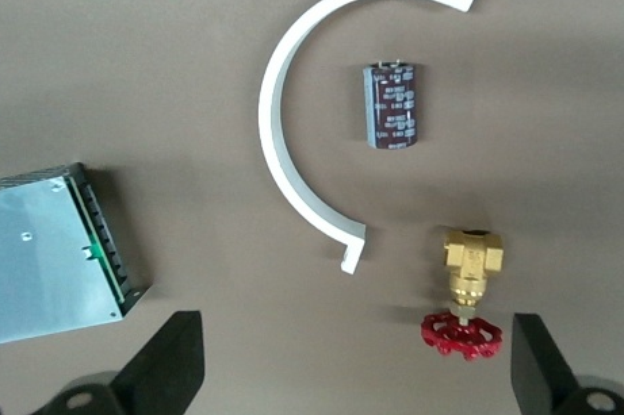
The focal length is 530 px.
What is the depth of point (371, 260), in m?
0.351
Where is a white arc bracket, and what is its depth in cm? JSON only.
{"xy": [272, 134], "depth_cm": 30.6}
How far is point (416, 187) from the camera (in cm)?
33.6
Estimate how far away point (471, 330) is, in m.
0.331
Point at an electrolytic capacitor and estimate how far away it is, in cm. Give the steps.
Pixel: (393, 106)
Edges: (388, 63), (392, 149)
Span in the image = sqrt((392 - 388)^2 + (149 - 63)^2) = 86 px
Physical span ≈ 4.9 cm
Distance from the camera = focal length * physical span / span in the image = 530 * 4.9 / 86 = 30.2 cm
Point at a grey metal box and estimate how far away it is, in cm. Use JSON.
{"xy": [34, 252], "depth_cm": 31.2}
